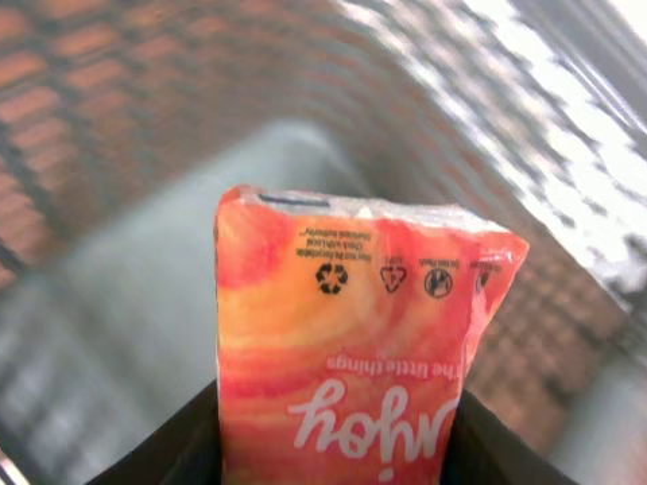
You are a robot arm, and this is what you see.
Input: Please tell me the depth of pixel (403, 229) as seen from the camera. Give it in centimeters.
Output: That's 6.8 cm.
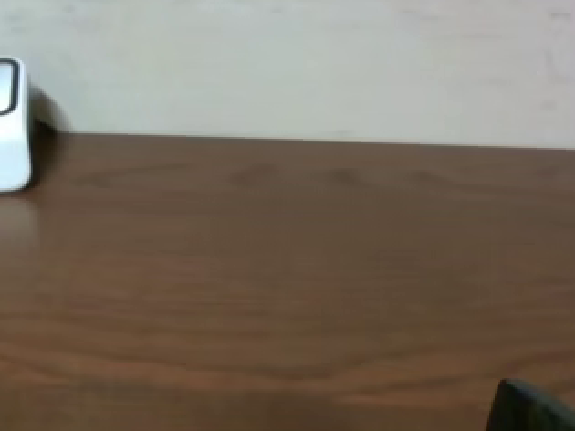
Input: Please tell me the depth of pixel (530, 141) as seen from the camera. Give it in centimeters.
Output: That's 63.7 cm.
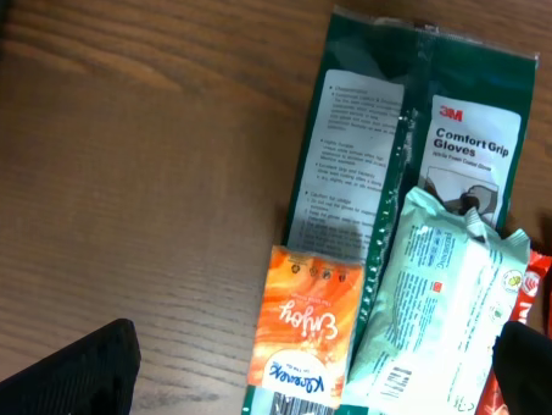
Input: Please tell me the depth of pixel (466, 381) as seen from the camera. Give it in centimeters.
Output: That's 20.9 cm.
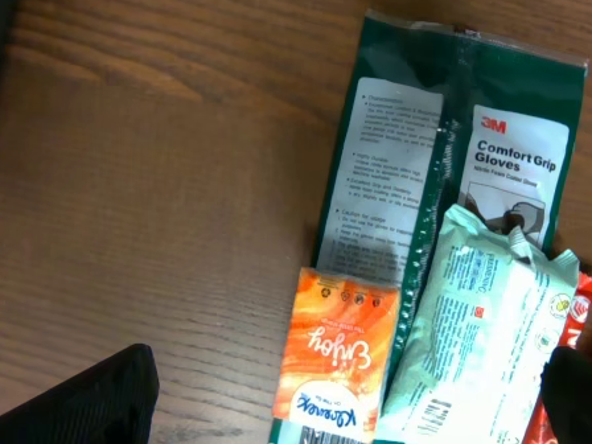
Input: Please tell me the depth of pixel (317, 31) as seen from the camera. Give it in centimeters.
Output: That's 25.6 cm.
